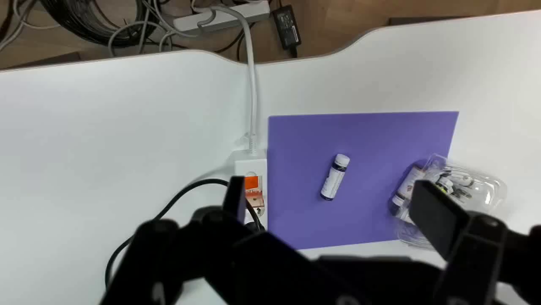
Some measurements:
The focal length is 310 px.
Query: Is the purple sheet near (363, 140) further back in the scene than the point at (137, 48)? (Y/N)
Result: N.
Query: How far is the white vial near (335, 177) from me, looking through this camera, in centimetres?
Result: About 50.3 centimetres.
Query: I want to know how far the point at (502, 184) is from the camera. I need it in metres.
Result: About 0.570 metres.
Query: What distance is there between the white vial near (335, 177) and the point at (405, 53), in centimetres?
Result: About 21.7 centimetres.
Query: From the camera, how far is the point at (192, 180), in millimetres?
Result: About 489 millimetres.
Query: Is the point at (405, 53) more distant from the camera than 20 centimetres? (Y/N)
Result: Y.
